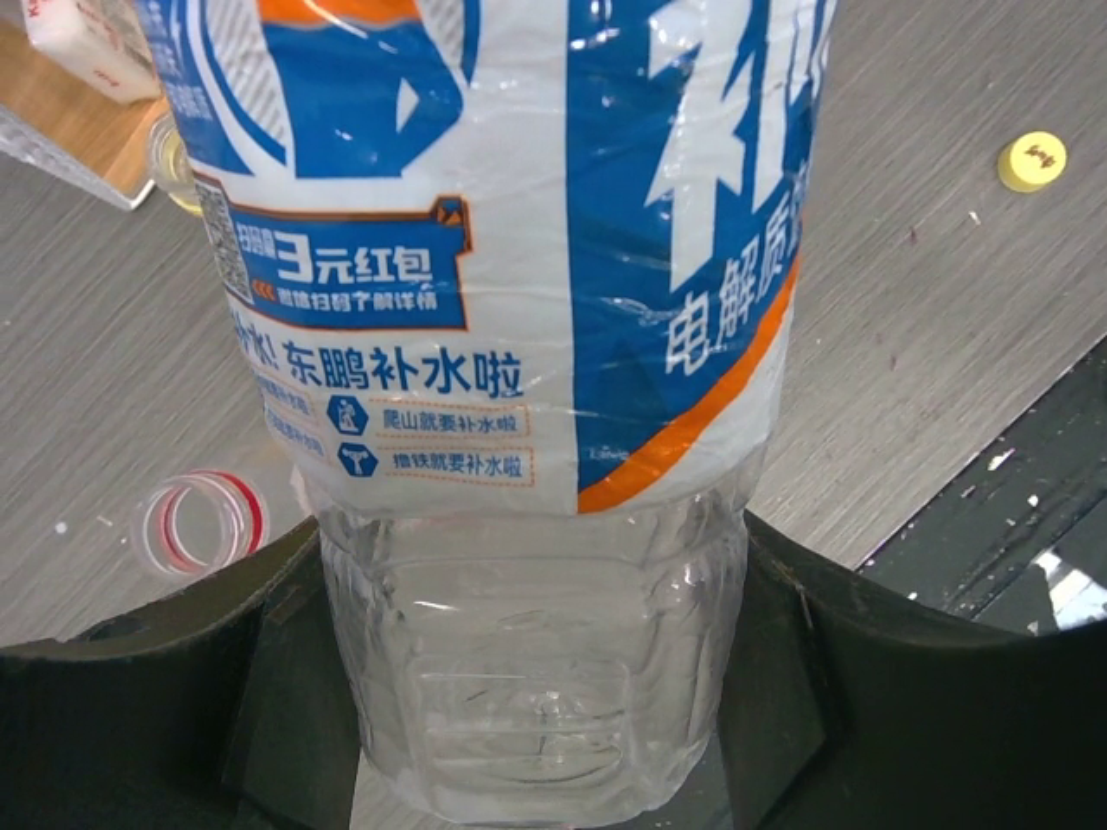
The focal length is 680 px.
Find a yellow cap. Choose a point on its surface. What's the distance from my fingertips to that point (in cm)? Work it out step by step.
Where the fingertips would meet: at (539, 501), depth ~ 14.9 cm
Yellow cap: at (1031, 163), depth ~ 36.7 cm
Ahead = object depth - fingertip depth = 36.7 - 14.9 = 21.8 cm
Right of the fingertips ~ 26.4 cm
Down from the fingertips ~ -15.8 cm
Total distance = sqrt(ahead**2 + right**2 + down**2) = sqrt(21.8**2 + 26.4**2 + (-15.8)**2) = 37.7 cm
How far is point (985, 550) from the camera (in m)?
0.374
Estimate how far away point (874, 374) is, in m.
0.382
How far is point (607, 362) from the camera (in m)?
0.064
